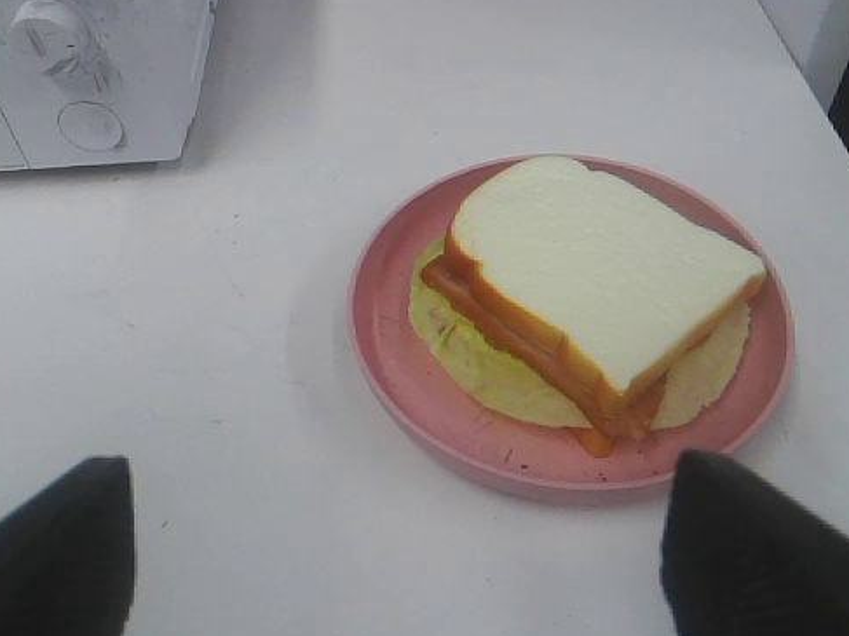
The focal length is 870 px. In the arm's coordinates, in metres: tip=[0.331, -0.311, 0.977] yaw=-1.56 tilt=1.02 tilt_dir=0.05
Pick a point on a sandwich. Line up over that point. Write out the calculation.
Sandwich: pixel (593, 295)
Spot straight below the gripper: below the picture
Error right in the picture ≈ 0.080 m
Error up in the picture ≈ 0.185 m
Picture right, in the arm's axes = (cos(yaw), sin(yaw)) = (cos(-1.56), sin(-1.56)) = (0.011, -1.000)
Picture up, in the arm's axes = (-sin(yaw), cos(yaw)) = (1.000, 0.011)
Move = error right * picture right + error up * picture up = 0.080 * (0.011, -1.000) + 0.185 * (1.000, 0.011) = (0.186, -0.078) m
Goal = tip + move = (0.331, -0.311) + (0.186, -0.078) = (0.517, -0.389) m
Length of the move = sqrt(0.186^2 + (-0.078)^2) = 0.202 m
Already lined up (within 0.02 m)? 0.202 >= 0.02, so no
